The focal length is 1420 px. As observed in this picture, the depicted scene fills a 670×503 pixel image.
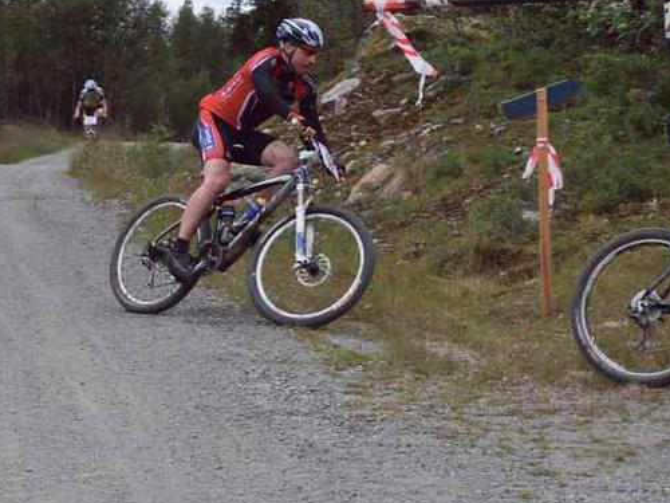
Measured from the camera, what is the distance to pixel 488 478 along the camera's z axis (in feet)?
19.0

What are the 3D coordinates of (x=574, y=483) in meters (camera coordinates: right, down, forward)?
(0.95, 0.92, 5.67)

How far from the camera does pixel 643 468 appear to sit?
588cm

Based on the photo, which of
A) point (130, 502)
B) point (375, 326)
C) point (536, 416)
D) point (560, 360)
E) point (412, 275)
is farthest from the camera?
point (412, 275)

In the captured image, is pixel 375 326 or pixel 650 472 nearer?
pixel 650 472

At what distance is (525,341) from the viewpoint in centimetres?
920

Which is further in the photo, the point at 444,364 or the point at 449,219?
the point at 449,219

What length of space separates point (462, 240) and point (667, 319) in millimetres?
6042

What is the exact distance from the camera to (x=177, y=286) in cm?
1041

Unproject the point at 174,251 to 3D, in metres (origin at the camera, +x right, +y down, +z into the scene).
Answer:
(-1.15, 0.00, 10.18)

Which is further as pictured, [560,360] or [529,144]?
[529,144]

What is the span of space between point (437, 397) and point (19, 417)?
215 centimetres

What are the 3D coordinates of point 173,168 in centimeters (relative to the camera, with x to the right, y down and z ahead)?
(-258, -133, 2255)

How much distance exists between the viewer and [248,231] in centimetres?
1007

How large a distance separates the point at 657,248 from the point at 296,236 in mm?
2882

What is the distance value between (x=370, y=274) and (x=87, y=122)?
2387cm

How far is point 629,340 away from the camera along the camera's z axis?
25.5 feet

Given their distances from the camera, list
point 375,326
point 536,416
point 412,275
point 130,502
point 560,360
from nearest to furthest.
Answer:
point 130,502 → point 536,416 → point 560,360 → point 375,326 → point 412,275

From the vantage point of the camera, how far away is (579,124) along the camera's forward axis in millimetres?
16032

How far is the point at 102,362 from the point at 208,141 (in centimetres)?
227

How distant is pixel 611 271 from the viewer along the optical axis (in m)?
7.75

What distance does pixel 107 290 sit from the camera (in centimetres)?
1152

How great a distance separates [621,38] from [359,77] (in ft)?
27.1
